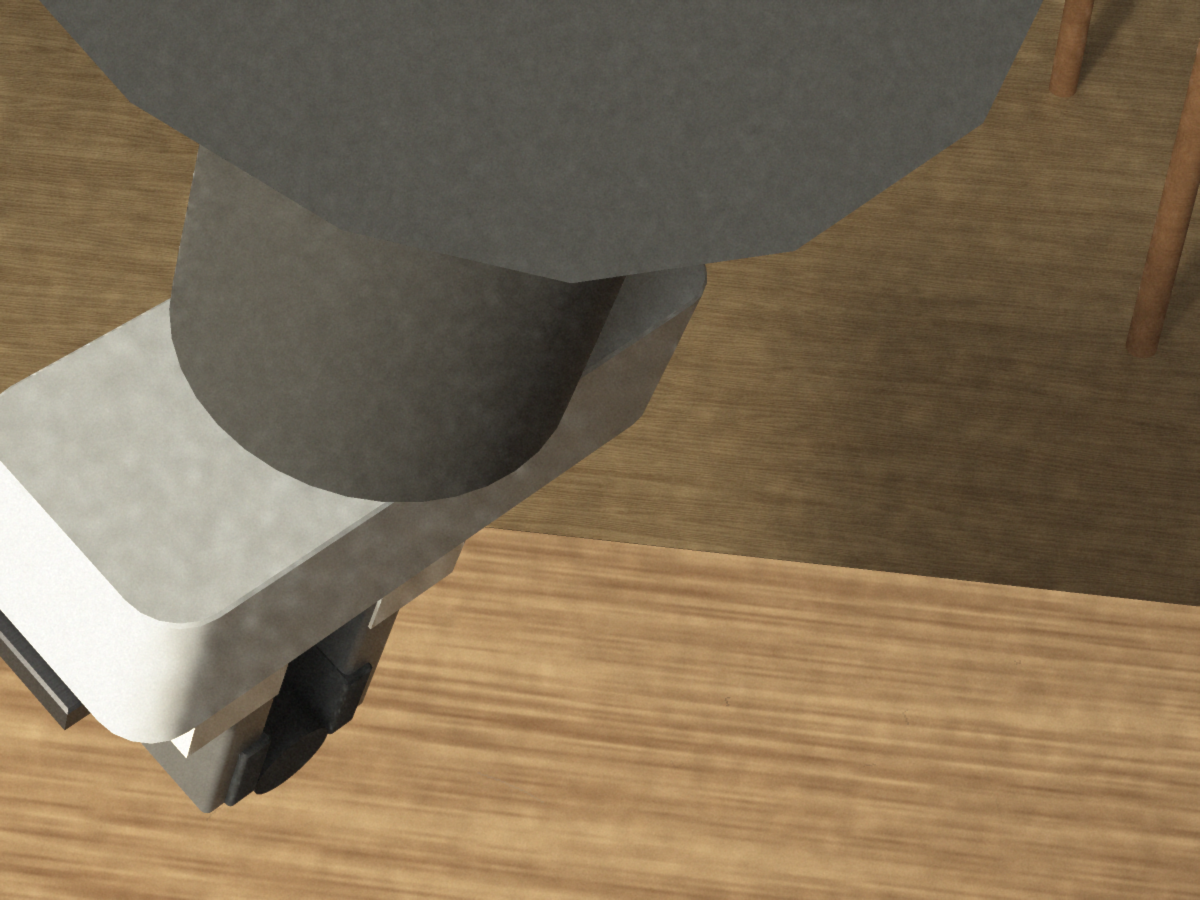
what is distance of the spot at pixel (252,399) to the camera
a: 30.7 centimeters
b: 17.2 centimeters
a
What's the distance to the spot at pixel (950,248) from the camera position?
a: 427.0 centimeters
b: 213.9 centimeters
b
Let me know the depth of the spot at pixel (163,83).
a: 10.4 centimeters
b: 21.9 centimeters
b
